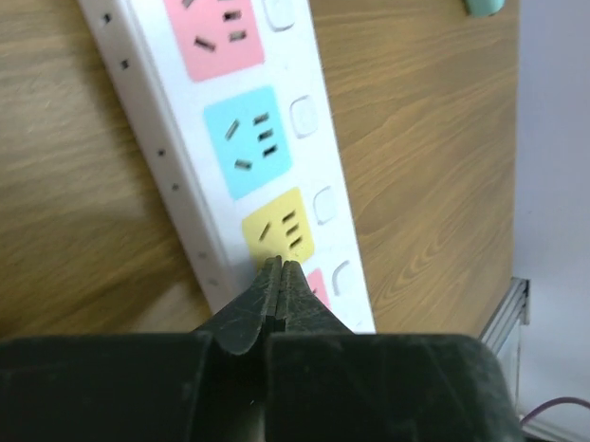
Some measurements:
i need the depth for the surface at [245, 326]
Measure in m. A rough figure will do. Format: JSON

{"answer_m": 0.08}

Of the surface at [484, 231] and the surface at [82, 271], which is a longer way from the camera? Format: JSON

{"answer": "surface at [484, 231]"}

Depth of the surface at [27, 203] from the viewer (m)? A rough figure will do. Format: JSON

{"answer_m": 0.11}

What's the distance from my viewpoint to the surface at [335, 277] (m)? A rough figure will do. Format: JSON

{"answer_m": 0.18}

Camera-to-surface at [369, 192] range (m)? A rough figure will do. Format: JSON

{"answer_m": 0.25}

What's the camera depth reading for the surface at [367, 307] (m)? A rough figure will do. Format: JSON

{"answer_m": 0.21}

